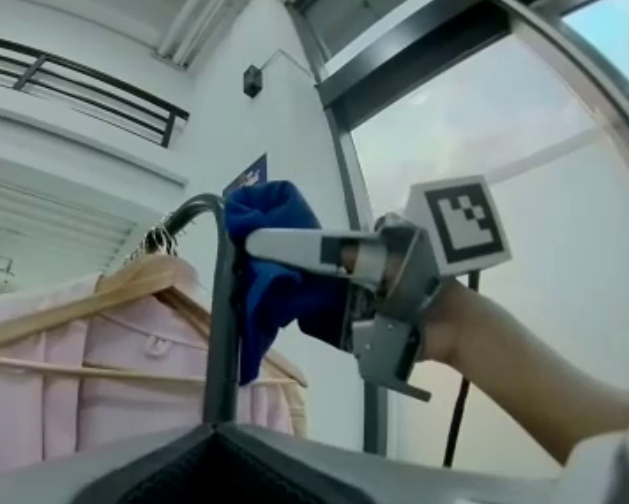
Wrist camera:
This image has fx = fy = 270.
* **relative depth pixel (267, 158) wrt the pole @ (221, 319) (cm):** 86.5
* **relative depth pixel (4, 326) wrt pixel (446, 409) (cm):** -58.5
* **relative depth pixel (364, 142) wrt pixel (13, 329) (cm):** 116.1
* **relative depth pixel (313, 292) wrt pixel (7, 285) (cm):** -163.1
